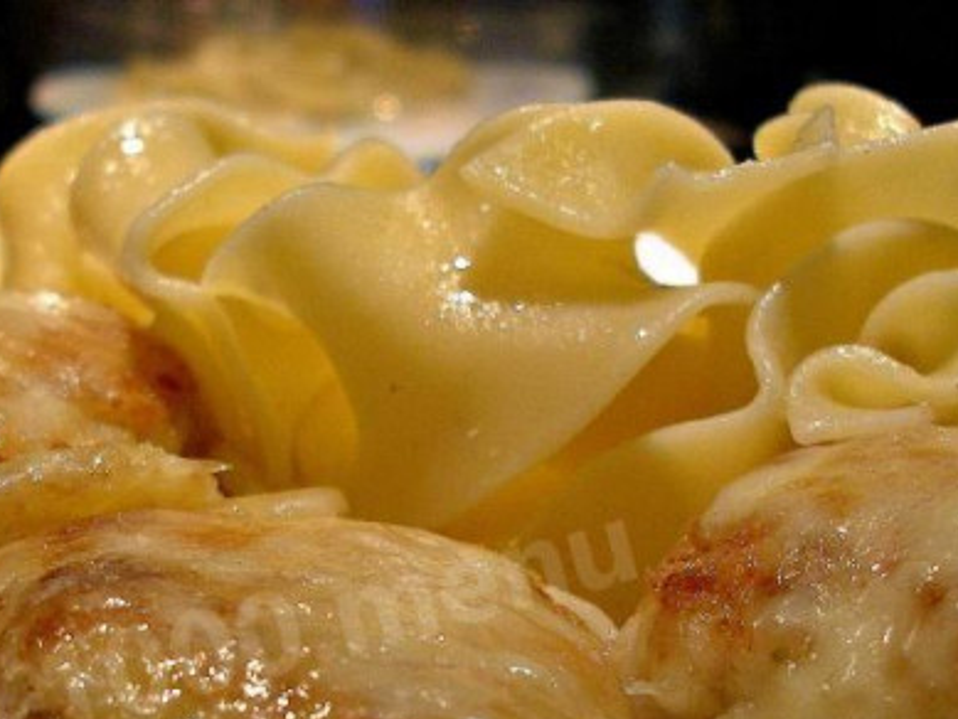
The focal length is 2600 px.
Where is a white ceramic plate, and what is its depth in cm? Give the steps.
Pixel: (402, 129)
Endpoints: (33, 94), (584, 94)
Apparent size = 584 - 33 = 551 px
Real size ~ 21.0 cm
Distance from the camera = focal length * real size / apparent size = 2600 * 21.0 / 551 = 99.1 cm
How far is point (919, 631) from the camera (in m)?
0.33
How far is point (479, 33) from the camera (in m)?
1.04
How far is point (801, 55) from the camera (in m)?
0.95
